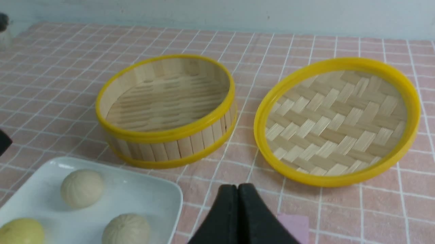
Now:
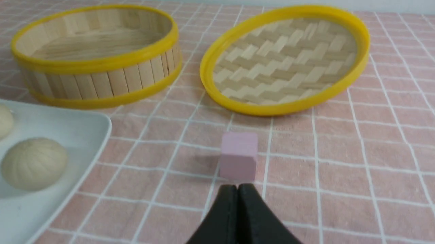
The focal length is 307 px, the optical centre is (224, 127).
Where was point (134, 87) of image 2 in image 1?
[197, 149]
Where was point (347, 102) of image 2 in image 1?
[394, 168]
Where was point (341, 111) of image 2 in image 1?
[388, 179]
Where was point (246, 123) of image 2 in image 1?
[297, 190]
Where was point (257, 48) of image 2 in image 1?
[308, 101]
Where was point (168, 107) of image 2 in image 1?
[226, 168]
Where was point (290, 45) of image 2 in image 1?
[341, 101]
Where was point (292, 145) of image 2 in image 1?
[339, 220]
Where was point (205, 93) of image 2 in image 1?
[258, 151]
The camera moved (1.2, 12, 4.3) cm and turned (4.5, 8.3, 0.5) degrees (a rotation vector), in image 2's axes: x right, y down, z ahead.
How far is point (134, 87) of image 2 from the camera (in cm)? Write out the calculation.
Match in image 1: (197, 149)
Lens distortion: small
Corrected for the turn = (197, 149) rotated by (-4.5, -8.3, -0.5) degrees = (151, 175)
Shift in y = 175 - 87 = 88 px
Pixels from centre = 175 - 127 = 48 px
Depth = (focal length * move down - pixels from centre * move ahead) / shift = (307 * 12 - 48 * 4.3) / 88 = (3684 - 206.4) / 88 = 3477.6 / 88 = 39.5 cm
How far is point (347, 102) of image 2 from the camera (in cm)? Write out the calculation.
Match in image 1: (394, 168)
Lens distortion: small
Corrected for the turn = (394, 168) rotated by (-4.5, -8.3, -0.5) degrees = (342, 188)
Shift in y = 188 - 102 = 86 px
Pixels from centre = 188 - 127 = 61 px
Depth = (focal length * move down - pixels from centre * move ahead) / shift = (307 * 12 - 61 * 4.3) / 86 = (3684 - 262.3) / 86 = 3421.7 / 86 = 39.8 cm
